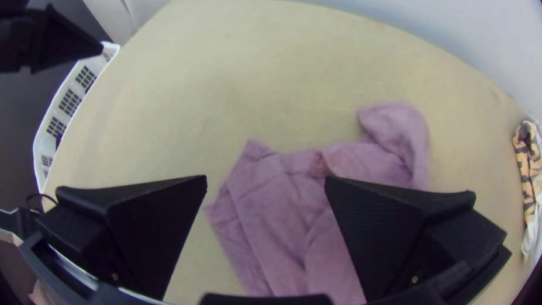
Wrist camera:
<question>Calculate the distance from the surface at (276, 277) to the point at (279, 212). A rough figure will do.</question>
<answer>~7 cm</answer>
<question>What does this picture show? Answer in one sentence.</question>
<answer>A gripper with two black jaws is held over a crumpled pinkish-purple cloth on a pale yellowish surface, with part of a white basket at the left.</answer>
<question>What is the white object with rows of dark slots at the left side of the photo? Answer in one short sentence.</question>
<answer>It is a plastic basket.</answer>
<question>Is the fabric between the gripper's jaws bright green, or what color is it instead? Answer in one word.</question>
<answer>Pink</answer>
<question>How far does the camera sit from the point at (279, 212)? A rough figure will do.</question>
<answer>~20 cm</answer>
